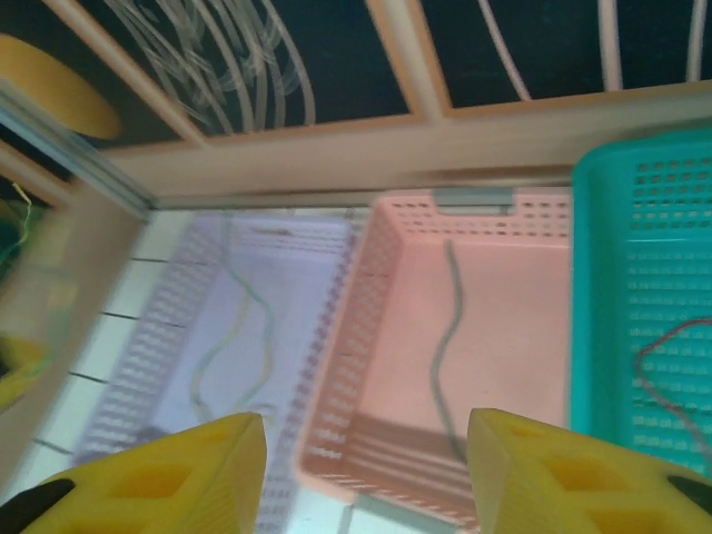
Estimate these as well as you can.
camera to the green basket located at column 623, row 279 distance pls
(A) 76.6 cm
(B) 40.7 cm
(B) 40.7 cm
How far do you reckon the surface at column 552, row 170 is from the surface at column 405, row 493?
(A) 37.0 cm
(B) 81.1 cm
(A) 37.0 cm
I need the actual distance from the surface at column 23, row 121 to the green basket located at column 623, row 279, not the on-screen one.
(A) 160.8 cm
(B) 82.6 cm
(B) 82.6 cm
